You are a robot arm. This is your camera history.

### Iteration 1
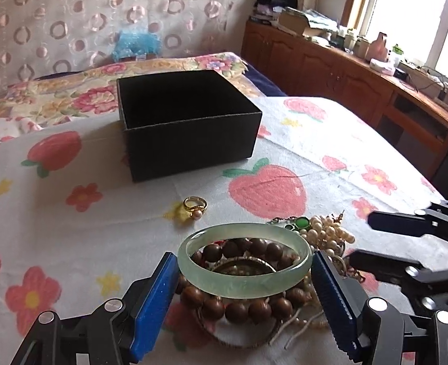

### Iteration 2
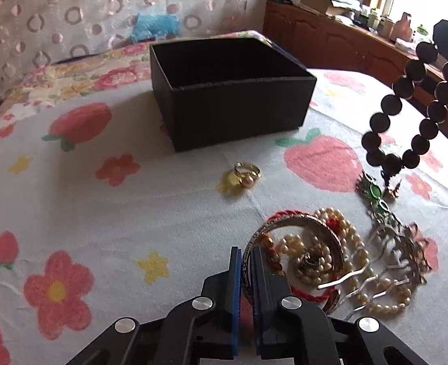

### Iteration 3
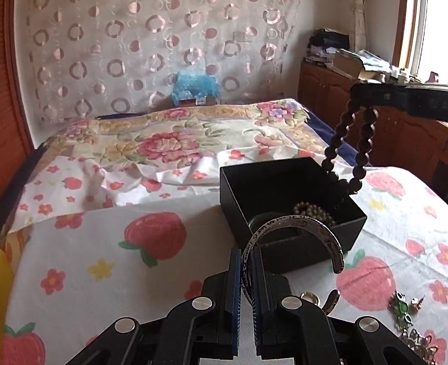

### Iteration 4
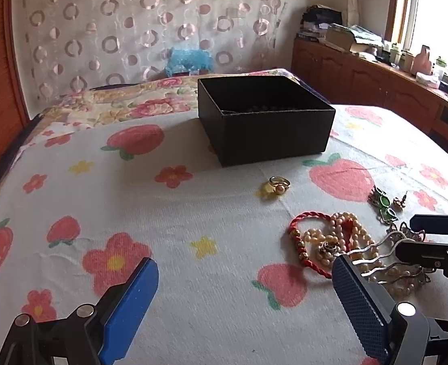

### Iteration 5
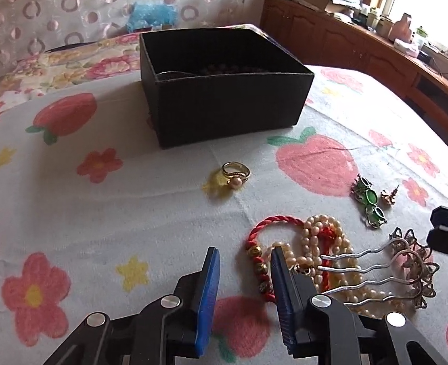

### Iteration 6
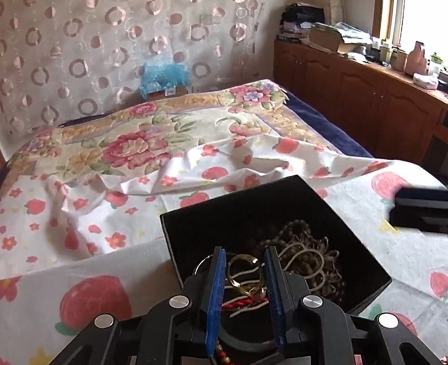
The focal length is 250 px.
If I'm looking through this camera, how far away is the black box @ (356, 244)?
160 millimeters.
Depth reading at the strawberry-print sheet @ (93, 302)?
184 millimeters.
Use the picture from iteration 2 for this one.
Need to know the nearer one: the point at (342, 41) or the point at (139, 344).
The point at (139, 344).
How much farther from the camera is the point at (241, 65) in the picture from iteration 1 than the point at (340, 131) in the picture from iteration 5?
1060 millimeters.
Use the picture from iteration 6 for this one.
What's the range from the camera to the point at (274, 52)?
1959 millimeters.
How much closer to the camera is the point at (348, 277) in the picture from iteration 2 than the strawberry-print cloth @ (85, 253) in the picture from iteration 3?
124 millimeters.
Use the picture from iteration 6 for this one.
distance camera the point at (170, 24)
1569 millimeters.
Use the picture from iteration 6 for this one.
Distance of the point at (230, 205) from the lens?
203 millimeters.
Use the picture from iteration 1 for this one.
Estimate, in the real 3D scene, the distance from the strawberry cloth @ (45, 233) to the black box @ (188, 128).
154 millimeters.
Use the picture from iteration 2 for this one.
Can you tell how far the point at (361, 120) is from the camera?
262 millimeters.
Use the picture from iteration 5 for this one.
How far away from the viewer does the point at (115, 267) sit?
123 millimeters.
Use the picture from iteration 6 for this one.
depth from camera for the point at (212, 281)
89 millimeters.
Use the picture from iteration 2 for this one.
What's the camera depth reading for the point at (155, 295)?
123 millimeters.
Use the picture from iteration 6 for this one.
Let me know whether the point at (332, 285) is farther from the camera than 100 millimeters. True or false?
True.
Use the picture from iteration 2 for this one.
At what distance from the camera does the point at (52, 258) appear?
130 millimeters.
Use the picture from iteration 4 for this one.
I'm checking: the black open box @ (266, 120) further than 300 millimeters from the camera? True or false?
False.
